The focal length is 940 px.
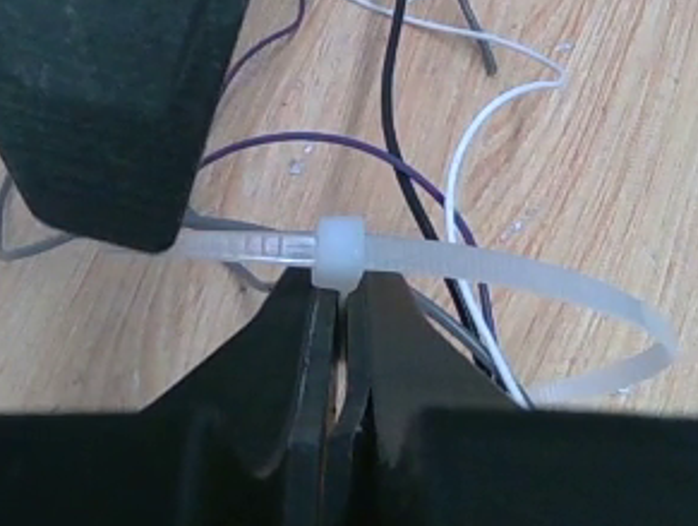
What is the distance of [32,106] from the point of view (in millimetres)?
79

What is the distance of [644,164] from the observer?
0.25 metres

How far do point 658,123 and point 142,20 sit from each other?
208 millimetres

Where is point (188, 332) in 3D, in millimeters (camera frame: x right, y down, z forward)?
(-46, 19, 269)

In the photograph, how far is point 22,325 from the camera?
0.933 feet

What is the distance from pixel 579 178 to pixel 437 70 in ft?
0.19

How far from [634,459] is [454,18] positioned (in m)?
0.27

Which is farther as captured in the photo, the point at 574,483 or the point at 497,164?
the point at 497,164

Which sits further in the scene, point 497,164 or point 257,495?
point 497,164

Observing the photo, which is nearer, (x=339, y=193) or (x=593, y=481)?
(x=593, y=481)

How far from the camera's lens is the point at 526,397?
23.2 cm

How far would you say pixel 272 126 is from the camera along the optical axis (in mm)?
290

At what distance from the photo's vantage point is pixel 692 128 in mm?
254

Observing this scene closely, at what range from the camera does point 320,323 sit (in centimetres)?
10.8

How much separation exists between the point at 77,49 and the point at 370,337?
4.4cm

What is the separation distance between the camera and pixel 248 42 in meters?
0.31

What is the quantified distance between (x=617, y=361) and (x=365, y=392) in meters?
0.16

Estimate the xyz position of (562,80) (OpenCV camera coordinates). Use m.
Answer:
(0.062, -0.053, 0.270)

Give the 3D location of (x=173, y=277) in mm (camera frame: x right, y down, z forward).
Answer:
(-51, 4, 277)

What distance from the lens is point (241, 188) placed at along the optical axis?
284 millimetres

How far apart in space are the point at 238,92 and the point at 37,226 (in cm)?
7.7
